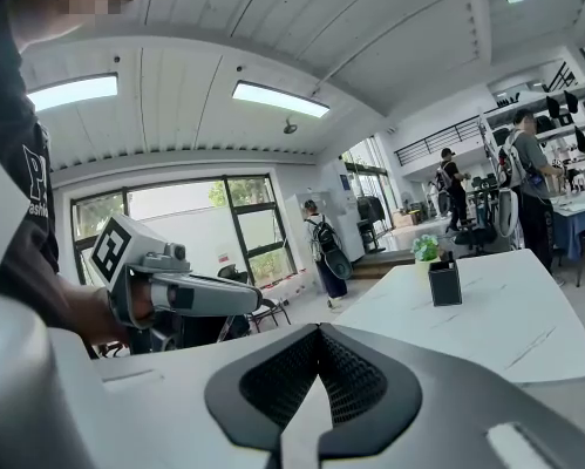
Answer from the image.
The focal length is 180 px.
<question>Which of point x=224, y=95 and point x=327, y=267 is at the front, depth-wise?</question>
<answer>Point x=224, y=95.</answer>
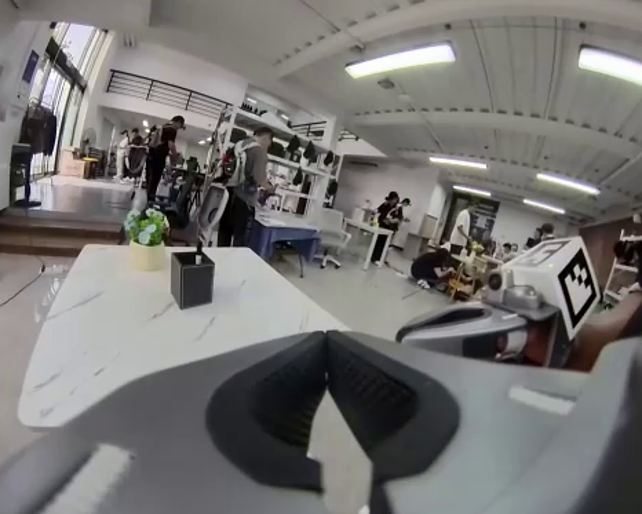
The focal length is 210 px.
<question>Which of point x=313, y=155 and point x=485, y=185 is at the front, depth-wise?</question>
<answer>Point x=313, y=155.</answer>
